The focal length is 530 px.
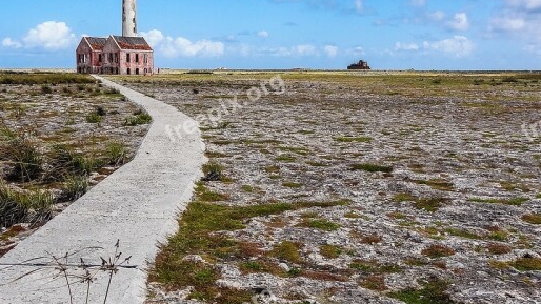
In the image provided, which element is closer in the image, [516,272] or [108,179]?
[516,272]

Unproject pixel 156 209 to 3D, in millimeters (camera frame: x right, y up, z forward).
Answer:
(-1585, -801, 7266)

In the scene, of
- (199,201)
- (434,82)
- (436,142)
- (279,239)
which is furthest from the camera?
(434,82)

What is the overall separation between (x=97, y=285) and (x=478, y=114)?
82.2ft

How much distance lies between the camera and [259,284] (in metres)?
5.32

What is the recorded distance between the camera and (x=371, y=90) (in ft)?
162

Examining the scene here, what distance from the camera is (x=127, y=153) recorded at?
12.0 m

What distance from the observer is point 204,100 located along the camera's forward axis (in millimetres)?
33818

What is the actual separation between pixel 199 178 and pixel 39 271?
16.4 ft

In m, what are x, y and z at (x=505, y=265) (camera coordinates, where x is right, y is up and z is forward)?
(2.62, -1.27, 6.04)

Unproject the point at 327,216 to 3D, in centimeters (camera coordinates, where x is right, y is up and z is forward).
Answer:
(84, -94, 782)

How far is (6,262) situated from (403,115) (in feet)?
72.7

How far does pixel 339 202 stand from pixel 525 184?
4082mm

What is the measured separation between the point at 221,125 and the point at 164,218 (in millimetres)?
11919

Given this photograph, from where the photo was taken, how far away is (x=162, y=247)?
611 centimetres

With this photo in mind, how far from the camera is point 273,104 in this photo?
31.1m

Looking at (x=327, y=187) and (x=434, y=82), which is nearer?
(x=327, y=187)

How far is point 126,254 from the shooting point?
5604mm

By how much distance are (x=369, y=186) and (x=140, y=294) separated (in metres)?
5.83

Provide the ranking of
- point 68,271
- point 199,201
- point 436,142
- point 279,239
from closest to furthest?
point 68,271 < point 279,239 < point 199,201 < point 436,142

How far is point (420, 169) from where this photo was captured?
1144 cm

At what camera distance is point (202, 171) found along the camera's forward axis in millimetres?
10351

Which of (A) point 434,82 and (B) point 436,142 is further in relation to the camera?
(A) point 434,82
